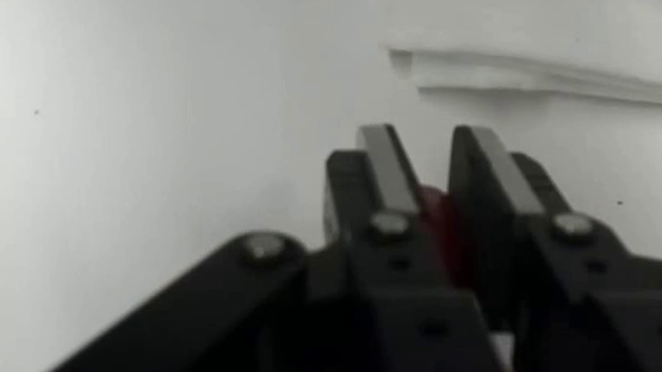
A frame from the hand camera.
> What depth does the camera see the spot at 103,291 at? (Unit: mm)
The spot at 103,291 sits about 237mm away.
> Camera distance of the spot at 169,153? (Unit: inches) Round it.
Its depth is about 9in.
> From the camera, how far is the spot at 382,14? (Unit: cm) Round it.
22cm, roughly.
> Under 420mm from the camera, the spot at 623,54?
yes
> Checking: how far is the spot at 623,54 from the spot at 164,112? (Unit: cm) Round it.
Just about 12cm.
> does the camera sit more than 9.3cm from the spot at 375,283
yes
